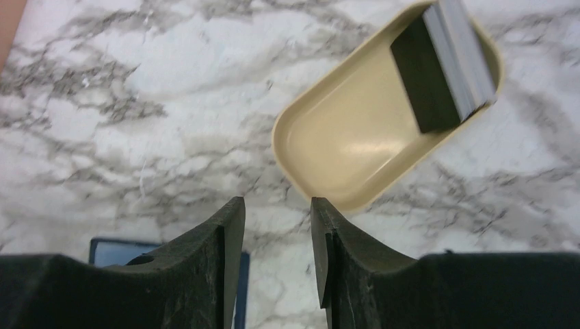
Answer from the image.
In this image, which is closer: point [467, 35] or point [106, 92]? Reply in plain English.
That would be point [467, 35].
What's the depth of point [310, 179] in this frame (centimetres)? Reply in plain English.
27.8 cm.
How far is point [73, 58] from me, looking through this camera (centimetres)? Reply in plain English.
29.5 cm or so.
